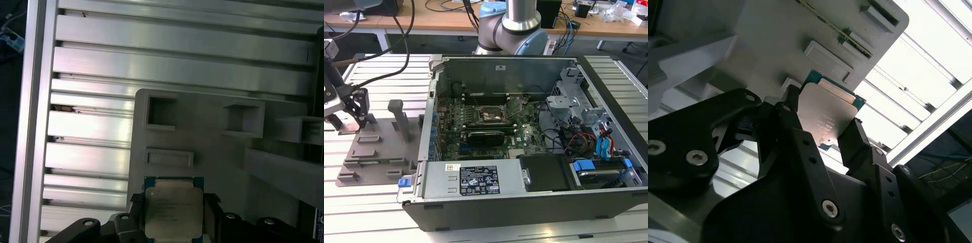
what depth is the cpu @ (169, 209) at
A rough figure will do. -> 14 centimetres
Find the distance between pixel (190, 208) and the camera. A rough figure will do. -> 14 centimetres
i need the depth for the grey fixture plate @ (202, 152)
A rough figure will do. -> 25 centimetres
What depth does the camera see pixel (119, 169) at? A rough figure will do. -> 25 centimetres
